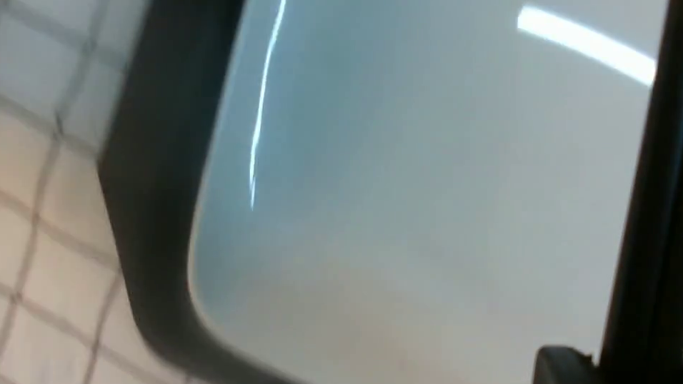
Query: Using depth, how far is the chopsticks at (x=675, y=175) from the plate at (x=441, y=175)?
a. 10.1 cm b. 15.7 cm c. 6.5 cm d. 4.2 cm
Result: b.
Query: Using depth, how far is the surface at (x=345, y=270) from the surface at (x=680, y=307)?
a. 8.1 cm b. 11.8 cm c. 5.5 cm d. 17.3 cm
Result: d.
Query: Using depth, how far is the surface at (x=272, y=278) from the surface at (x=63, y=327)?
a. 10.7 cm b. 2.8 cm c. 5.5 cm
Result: a.
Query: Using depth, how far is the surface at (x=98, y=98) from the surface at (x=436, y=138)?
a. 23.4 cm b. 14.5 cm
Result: b.
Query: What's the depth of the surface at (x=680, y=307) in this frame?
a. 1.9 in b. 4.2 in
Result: b.
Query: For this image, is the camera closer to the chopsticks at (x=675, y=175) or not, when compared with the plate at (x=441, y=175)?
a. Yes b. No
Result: a.
